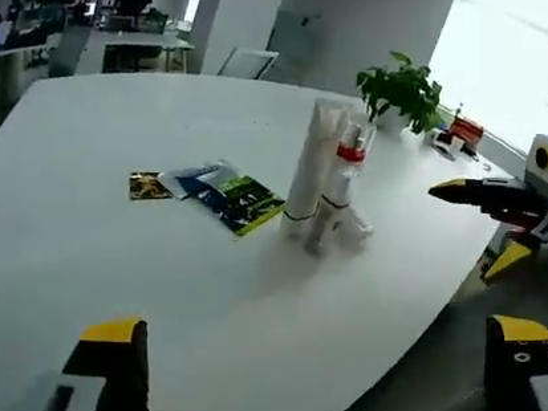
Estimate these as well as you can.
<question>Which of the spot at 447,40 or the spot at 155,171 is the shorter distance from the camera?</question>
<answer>The spot at 155,171</answer>
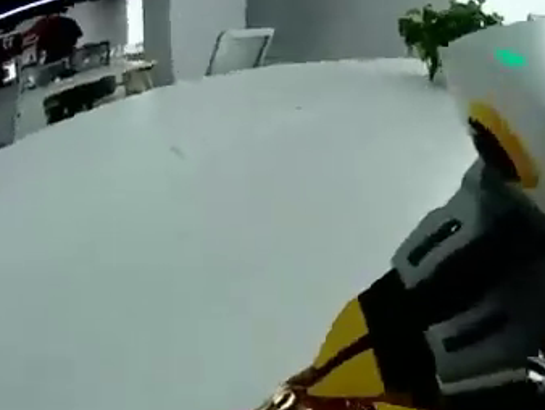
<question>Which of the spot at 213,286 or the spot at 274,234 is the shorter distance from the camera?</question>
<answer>The spot at 213,286</answer>
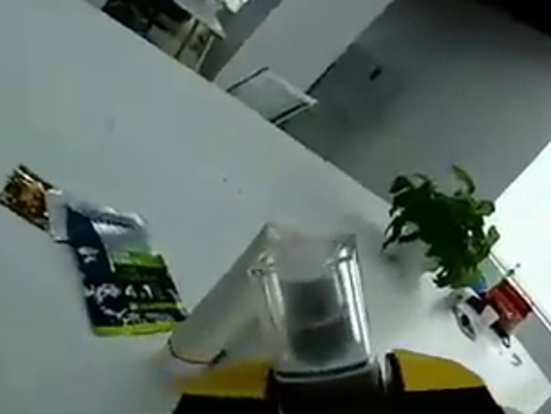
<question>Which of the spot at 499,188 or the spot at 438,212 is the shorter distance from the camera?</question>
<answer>The spot at 438,212</answer>
